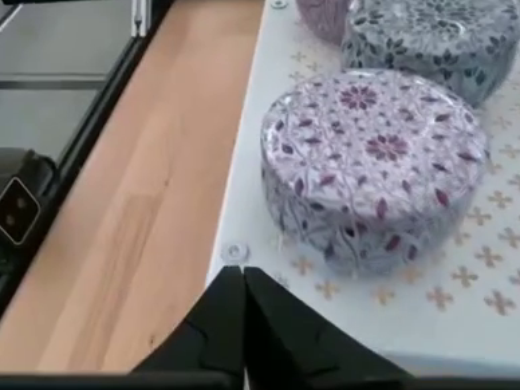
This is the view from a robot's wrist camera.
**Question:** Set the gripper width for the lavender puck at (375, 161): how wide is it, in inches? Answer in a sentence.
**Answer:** A gripper closing on the lavender puck at (375, 161) needs an opening of about 2.3in.

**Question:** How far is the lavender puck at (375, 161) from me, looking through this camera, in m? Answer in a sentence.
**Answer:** The z-distance from the camera to the lavender puck at (375, 161) is 0.115m.

